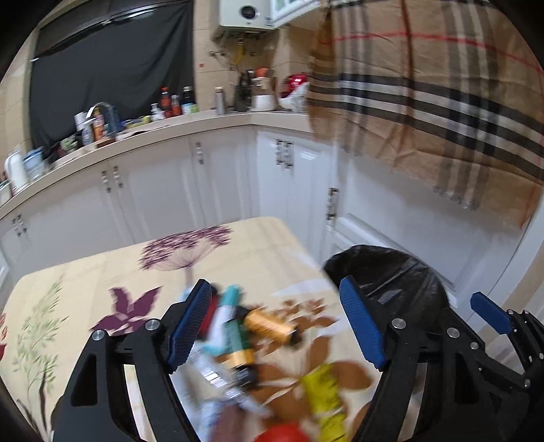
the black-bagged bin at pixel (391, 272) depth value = 16.2 inches
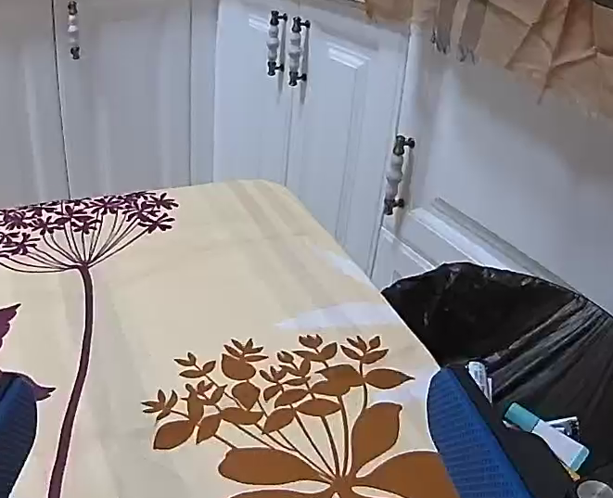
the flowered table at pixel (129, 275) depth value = 14.1 inches
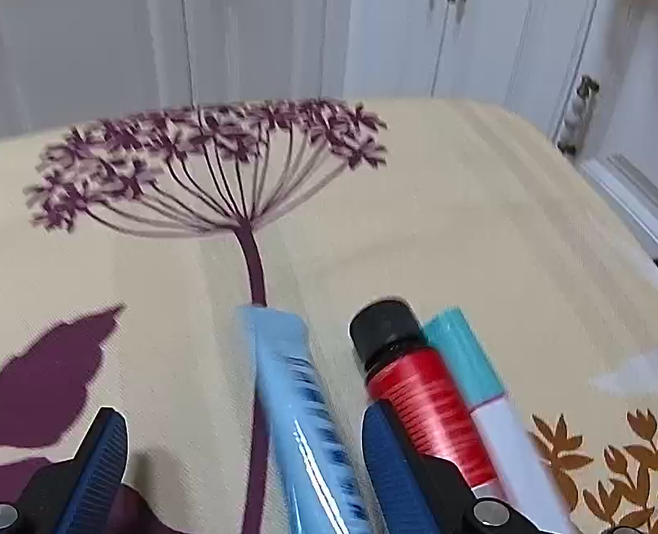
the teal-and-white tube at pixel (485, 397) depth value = 5.1 inches
